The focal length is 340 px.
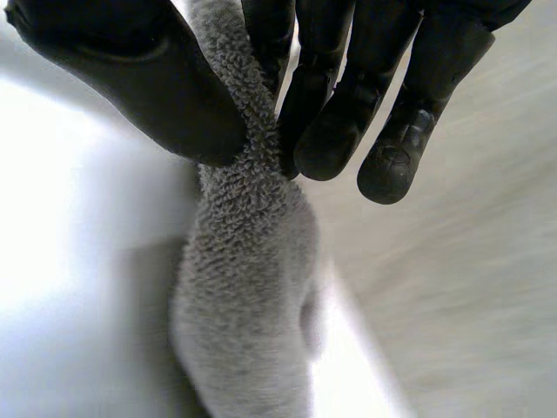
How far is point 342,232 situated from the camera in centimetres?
70.3

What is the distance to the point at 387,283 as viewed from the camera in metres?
0.626

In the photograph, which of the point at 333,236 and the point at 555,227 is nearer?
the point at 555,227

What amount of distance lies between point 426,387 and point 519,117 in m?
0.472

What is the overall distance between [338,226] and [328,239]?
1.28 inches

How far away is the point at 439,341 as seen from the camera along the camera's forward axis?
21.85 inches

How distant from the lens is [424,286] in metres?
0.589

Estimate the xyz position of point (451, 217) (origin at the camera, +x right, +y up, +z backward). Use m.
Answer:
(0.305, -0.019, -0.593)

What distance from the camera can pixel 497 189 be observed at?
1.846ft

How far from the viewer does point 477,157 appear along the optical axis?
0.592 meters

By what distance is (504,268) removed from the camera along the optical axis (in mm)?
530

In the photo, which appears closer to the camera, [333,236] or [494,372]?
[494,372]

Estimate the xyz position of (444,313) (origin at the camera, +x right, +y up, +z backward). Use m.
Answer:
(0.278, -0.178, -0.562)

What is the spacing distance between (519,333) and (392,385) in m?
0.211

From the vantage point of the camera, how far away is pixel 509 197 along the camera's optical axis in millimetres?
550

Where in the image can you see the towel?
[247,260]

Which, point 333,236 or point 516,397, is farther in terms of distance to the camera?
point 333,236

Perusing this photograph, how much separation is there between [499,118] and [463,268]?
0.266m
